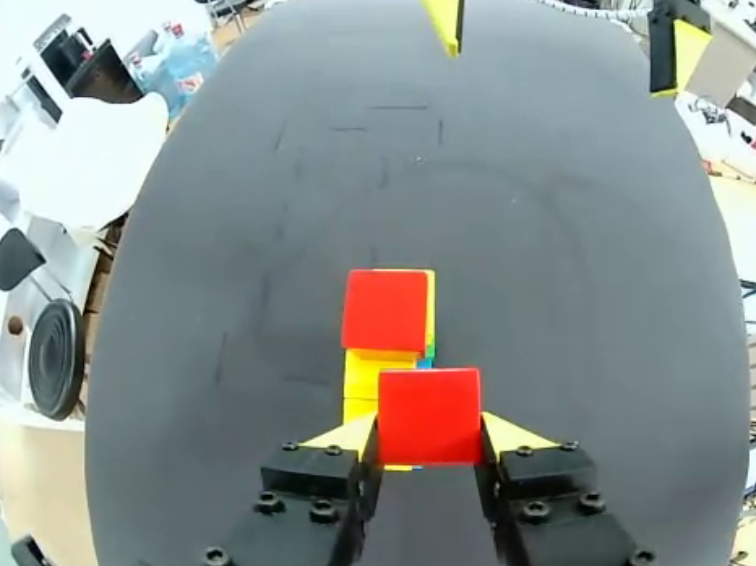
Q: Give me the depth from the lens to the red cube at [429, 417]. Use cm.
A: Approximately 9.8 centimeters
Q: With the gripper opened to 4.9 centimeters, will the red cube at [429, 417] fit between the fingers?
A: Yes
